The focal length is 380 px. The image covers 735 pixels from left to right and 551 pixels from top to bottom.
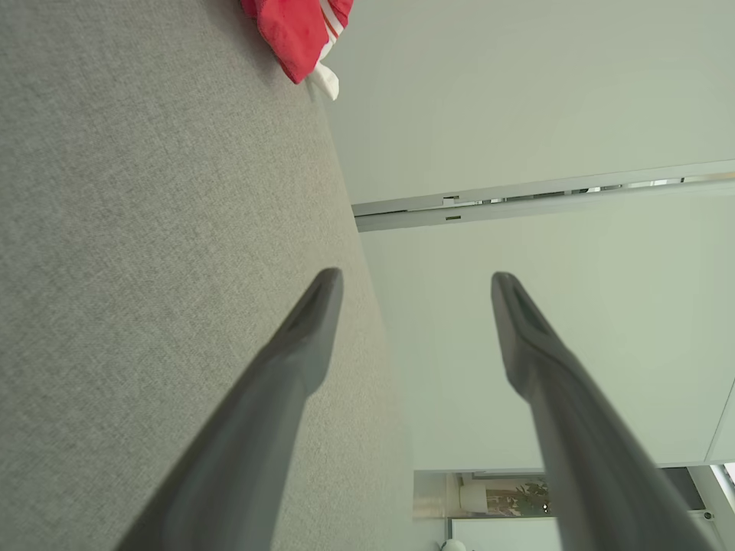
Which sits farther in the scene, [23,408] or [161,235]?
[161,235]

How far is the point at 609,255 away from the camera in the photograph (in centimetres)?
80.9

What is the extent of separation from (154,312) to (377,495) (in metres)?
0.40

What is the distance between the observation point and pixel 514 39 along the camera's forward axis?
0.63m

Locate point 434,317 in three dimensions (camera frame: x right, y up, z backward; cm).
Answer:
(18.4, -11.4, -100.3)

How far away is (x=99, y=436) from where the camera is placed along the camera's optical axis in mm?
158

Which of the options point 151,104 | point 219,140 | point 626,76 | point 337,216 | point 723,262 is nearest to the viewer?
point 151,104

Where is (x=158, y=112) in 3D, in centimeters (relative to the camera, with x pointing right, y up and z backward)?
(-10.1, 8.0, -18.6)

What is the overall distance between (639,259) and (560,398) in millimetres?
944

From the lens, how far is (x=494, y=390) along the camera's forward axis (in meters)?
1.09

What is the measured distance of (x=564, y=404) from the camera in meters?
0.07

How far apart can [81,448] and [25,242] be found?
80 mm

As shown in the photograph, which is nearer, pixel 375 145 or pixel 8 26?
pixel 8 26

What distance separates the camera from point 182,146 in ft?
0.66

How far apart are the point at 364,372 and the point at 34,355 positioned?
354 mm

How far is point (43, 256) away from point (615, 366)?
3.872ft

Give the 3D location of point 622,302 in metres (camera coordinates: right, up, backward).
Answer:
(0.632, -0.068, -0.865)

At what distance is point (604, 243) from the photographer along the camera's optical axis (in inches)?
31.44

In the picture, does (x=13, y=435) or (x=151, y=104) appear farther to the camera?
(x=151, y=104)

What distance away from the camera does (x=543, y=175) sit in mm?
755

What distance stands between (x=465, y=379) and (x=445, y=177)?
0.61 metres

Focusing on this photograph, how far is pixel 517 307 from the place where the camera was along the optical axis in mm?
87

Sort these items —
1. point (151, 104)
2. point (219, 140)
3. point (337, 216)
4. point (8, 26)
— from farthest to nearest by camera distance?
point (337, 216) → point (219, 140) → point (151, 104) → point (8, 26)
